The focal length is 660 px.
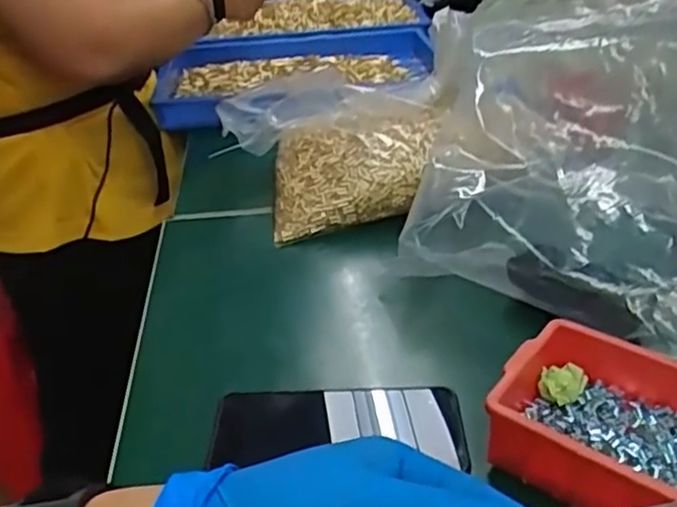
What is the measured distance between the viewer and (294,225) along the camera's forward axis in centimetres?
63.1

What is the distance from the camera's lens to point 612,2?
64.4 centimetres

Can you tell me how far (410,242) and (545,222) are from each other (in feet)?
0.427

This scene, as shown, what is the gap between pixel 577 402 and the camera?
41.6 centimetres

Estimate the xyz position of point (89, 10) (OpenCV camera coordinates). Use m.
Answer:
(-0.252, -0.246, 0.672)

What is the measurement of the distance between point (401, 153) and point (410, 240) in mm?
138

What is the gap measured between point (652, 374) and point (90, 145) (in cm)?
67.0

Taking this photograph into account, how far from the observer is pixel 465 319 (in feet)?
1.837

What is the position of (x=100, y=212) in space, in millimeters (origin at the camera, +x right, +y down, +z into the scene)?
(-298, -52, 830)

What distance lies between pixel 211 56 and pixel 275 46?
0.362 feet

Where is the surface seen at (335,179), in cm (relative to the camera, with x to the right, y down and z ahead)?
(-0.3, -7.2, 64.1)

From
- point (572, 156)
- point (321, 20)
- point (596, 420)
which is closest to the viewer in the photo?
point (596, 420)

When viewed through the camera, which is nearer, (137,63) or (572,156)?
(572,156)

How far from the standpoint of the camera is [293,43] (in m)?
1.117

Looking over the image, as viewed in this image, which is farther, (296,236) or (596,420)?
(296,236)

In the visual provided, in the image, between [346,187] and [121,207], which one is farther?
[121,207]

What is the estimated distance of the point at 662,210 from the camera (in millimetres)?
546

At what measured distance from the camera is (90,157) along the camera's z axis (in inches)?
31.76

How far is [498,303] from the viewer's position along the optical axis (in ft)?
1.797

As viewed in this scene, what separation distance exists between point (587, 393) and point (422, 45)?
2.606 feet

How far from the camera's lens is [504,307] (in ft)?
1.799

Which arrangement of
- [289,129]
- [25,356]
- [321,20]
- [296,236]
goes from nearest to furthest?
[296,236] → [289,129] → [25,356] → [321,20]

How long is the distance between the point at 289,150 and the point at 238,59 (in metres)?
0.474
